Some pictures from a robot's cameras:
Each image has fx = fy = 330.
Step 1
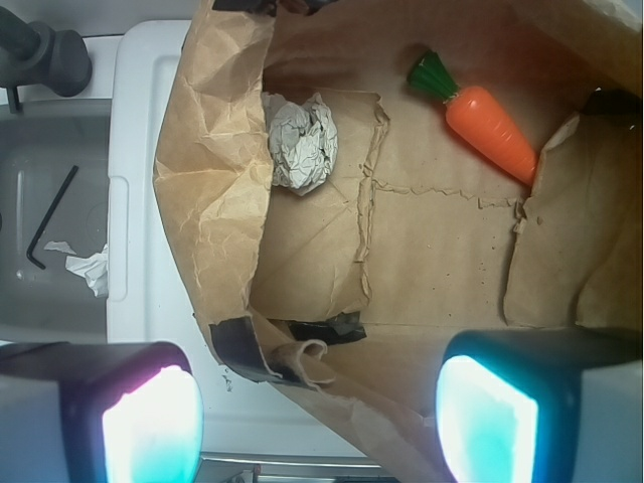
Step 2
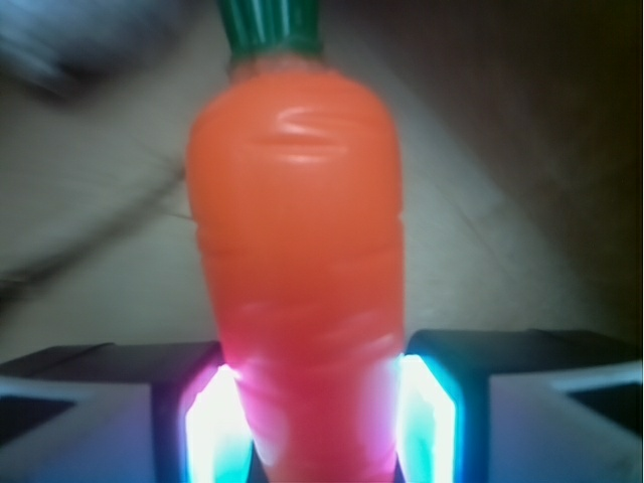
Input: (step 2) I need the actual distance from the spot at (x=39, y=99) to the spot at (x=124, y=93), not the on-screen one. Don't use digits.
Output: two centimetres
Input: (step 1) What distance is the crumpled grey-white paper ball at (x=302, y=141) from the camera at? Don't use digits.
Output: eighteen centimetres
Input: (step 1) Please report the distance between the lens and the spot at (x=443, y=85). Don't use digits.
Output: nineteen centimetres
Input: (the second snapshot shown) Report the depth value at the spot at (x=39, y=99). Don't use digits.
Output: eight centimetres
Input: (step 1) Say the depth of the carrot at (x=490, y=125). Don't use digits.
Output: nineteen centimetres
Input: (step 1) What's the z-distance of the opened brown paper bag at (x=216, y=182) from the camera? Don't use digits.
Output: twelve centimetres
